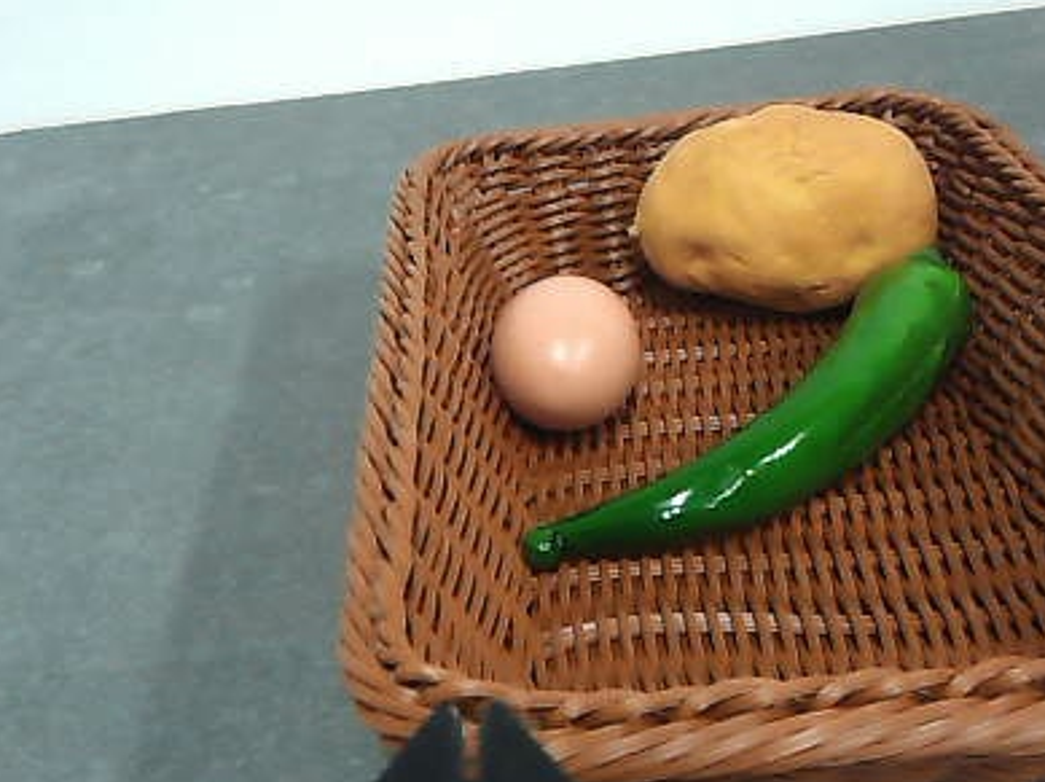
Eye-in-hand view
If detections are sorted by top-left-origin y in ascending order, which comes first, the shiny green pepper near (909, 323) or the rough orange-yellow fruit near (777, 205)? the rough orange-yellow fruit
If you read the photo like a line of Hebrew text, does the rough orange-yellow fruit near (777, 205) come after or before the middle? before
